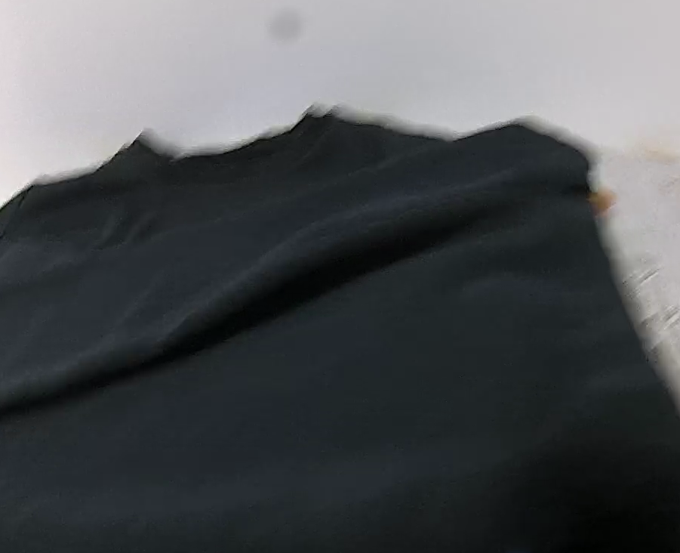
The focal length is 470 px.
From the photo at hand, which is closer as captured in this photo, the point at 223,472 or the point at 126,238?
the point at 223,472

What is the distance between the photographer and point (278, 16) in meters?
0.339

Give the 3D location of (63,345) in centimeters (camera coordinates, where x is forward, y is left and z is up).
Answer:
(18.3, 12.8, -2.2)

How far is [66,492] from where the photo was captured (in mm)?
122

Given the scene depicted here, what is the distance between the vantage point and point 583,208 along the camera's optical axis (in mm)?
187

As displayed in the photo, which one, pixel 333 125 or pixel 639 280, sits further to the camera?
pixel 333 125

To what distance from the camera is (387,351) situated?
0.141 meters

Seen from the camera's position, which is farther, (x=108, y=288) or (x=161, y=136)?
(x=161, y=136)

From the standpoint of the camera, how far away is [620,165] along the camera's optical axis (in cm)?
30.8

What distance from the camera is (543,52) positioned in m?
0.325

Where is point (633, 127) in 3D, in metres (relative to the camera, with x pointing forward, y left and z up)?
(0.343, -0.249, 0.151)

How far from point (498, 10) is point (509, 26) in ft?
0.055

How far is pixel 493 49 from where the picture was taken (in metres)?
0.333

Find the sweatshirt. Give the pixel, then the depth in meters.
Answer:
[290, 362], 0.148 meters

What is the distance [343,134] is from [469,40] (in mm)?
143

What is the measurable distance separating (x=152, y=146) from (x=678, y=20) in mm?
441

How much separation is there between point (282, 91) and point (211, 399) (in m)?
0.309

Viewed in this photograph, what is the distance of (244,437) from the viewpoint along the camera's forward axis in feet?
0.417
